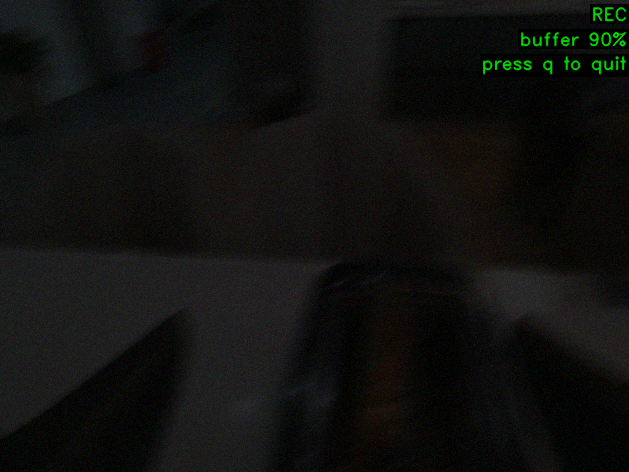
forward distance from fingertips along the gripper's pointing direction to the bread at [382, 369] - 0.08m.
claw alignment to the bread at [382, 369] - 0.03m to the right; 0.10m down.
